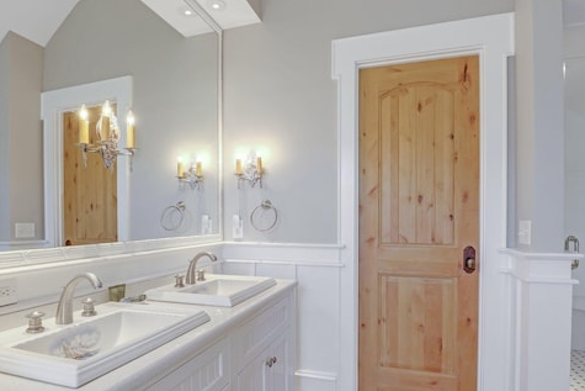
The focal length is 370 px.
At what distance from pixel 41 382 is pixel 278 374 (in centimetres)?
130

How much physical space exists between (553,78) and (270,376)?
1939mm

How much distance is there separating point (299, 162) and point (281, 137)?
0.21 m

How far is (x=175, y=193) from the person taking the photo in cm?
214

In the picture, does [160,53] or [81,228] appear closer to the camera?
[81,228]

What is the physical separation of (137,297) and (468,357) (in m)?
1.90

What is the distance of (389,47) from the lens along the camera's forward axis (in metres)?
2.30

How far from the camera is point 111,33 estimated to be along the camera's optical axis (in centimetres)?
171

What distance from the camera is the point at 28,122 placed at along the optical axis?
1.29 m

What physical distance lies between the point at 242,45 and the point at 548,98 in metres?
1.81

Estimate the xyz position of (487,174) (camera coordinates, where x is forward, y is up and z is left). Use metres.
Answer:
(2.14, 0.11, -1.08)

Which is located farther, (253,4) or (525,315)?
(253,4)

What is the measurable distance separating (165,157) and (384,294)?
1573 mm

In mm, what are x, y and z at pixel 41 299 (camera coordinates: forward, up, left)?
(1206, -355, 861)

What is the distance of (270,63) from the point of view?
8.23ft

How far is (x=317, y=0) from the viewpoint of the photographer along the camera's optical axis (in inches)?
96.6

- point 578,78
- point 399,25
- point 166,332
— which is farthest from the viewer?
point 578,78

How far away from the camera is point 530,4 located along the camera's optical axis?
190 cm

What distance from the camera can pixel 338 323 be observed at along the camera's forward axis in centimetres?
230

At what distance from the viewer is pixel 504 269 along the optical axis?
81.4 inches

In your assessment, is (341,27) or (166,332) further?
(341,27)

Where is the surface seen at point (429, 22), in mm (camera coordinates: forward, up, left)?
(2258, 997, -789)

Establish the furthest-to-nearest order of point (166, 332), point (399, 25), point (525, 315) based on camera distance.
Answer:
point (399, 25), point (525, 315), point (166, 332)
